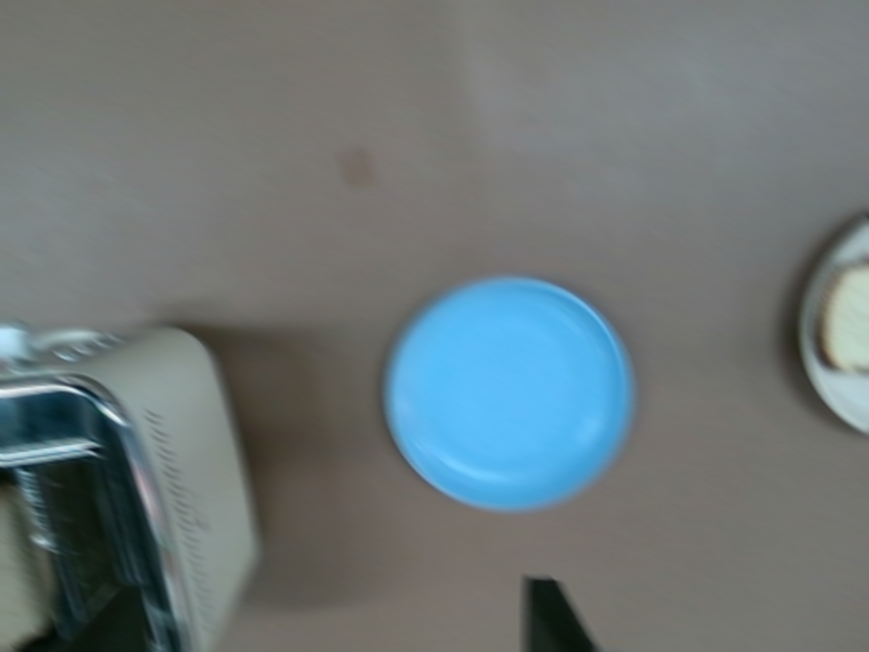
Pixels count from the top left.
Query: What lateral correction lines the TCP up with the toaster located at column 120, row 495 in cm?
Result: left 15.4
